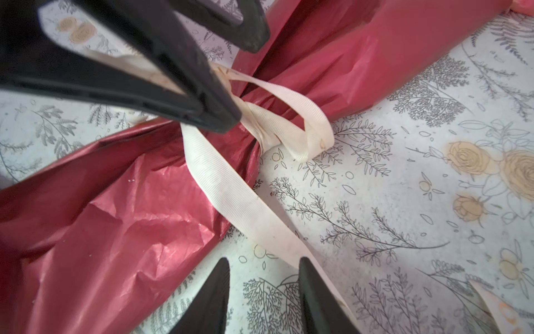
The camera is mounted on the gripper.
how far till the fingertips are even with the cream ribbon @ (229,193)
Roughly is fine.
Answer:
Along the tool axis, the cream ribbon @ (229,193) sits beyond the tool tip by 3 cm.
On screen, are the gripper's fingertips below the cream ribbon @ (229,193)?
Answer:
Yes.
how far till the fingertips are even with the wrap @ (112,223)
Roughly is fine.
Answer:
Along the tool axis, the wrap @ (112,223) sits beyond the tool tip by 3 cm.
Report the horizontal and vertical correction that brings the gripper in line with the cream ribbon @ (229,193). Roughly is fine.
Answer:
In the plane at right angles to the fingers, the tool must move to align with the cream ribbon @ (229,193) by 2 cm to the left and 2 cm up.
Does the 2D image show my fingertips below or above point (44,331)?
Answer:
In the 2D image, the fingertips are above point (44,331).
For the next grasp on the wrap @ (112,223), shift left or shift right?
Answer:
The wrap @ (112,223) is positioned to the gripper's left.
